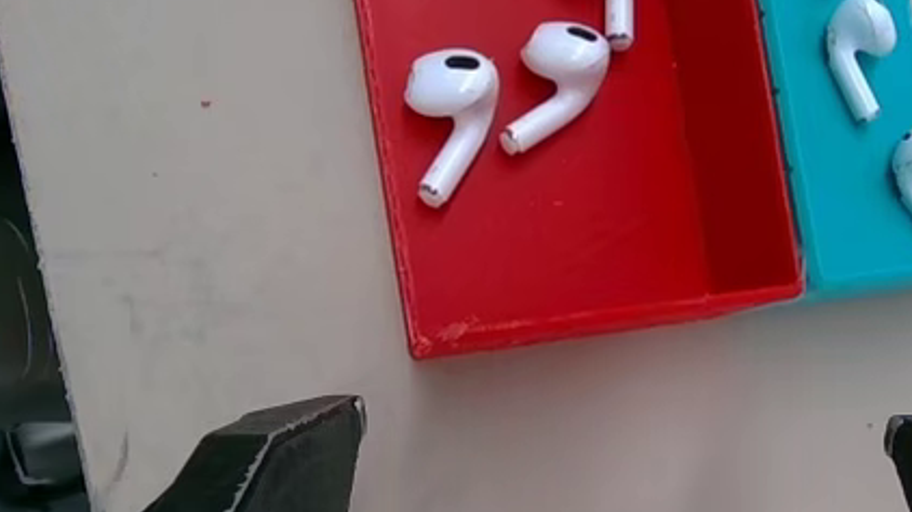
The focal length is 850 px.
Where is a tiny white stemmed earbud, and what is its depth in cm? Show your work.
Position in the image: (454, 83)
Endpoints: (451, 50), (451, 193)
Apparent size = 193 - 50 = 143 px
Actual size ~ 2.7 cm
Distance = focal length * actual size / apparent size = 850 * 2.7 / 143 = 16.0 cm
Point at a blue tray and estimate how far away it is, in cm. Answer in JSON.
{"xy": [863, 245], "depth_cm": 20.7}
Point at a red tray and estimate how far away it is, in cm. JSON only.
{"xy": [647, 217], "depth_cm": 18.6}
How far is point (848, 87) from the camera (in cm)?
20.6
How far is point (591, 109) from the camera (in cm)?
18.4
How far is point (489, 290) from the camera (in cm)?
17.1
